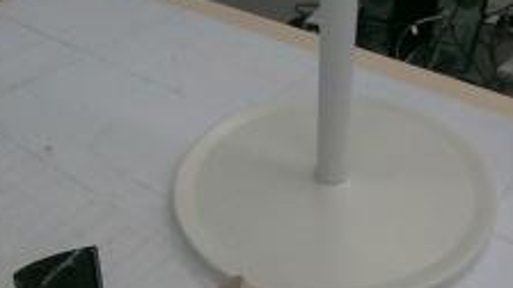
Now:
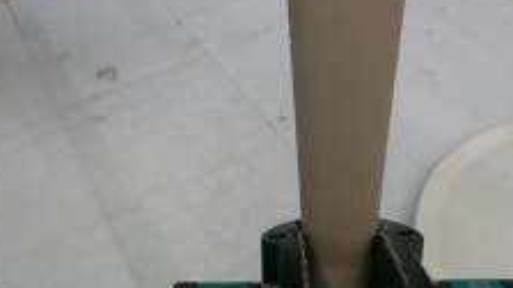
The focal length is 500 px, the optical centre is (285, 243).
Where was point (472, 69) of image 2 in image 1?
[213, 81]
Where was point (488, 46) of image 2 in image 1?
[224, 63]
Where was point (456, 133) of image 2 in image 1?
[205, 128]
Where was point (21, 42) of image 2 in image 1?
out of view
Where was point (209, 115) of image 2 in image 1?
out of view
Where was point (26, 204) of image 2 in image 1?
out of view
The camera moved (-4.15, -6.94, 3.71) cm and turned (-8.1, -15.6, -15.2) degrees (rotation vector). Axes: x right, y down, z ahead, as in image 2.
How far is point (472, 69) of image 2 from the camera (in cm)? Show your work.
Match in image 1: (213, 81)
Lens distortion: small
Corrected for the turn = (213, 81) rotated by (8.1, 15.6, 15.2) degrees = (407, 1)
Parallax in y = 1 - 69 = -68 px
Pixels from centre = 1 - 243 = -242 px
Depth = (focal length · move down - pixels from centre · move ahead) / parallax = (500 · (-6.94) - (-242) · 3.71) / (-68) = (-3470 - (-897.82)) / (-68) = -2572.18 / (-68) = 37.8 cm
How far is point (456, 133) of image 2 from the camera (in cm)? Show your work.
Match in image 1: (205, 128)
Lens distortion: small
Corrected for the turn = (205, 128) rotated by (8.1, 15.6, 15.2) degrees = (385, 51)
Parallax in y = 51 - 133 = -82 px
Pixels from centre = 51 - 243 = -192 px
Depth = (focal length · move down - pixels from centre · move ahead) / parallax = (500 · (-6.94) - (-192) · 3.71) / (-82) = (-3470 - (-712.32)) / (-82) = -2757.68 / (-82) = 33.6 cm
